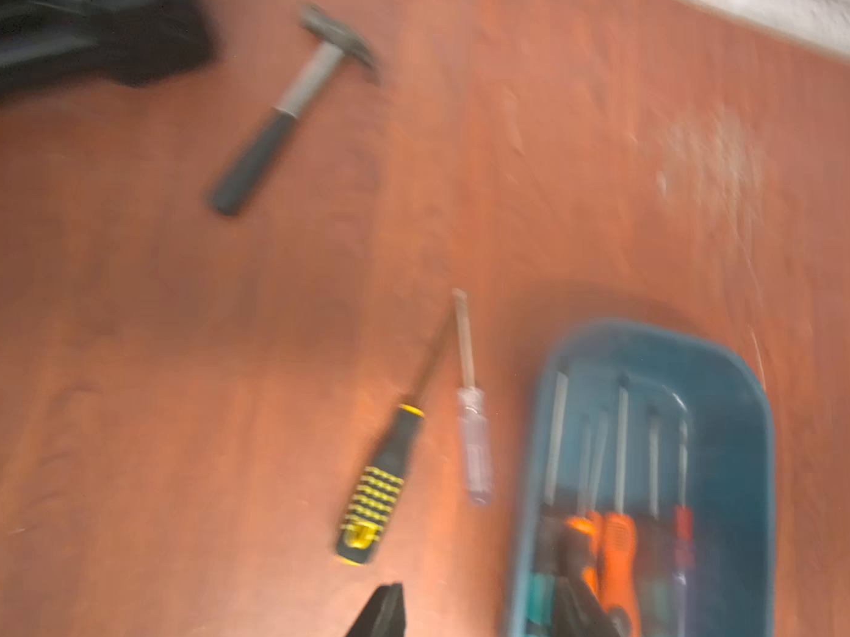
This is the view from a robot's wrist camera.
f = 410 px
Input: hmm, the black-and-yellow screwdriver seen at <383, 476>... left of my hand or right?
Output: left
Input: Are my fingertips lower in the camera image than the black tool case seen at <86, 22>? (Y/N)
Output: Y
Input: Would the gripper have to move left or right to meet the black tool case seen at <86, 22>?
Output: left
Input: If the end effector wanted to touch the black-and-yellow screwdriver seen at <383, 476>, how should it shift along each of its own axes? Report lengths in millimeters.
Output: left: 64 mm / down: 92 mm / forward: 135 mm
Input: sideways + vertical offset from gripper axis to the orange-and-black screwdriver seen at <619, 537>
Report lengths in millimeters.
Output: right: 93 mm / down: 145 mm
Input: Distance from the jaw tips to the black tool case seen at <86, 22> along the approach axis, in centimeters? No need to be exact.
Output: around 23 cm
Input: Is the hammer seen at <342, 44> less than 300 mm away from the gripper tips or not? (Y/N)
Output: N
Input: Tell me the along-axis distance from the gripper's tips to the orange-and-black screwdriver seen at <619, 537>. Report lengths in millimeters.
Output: around 136 mm
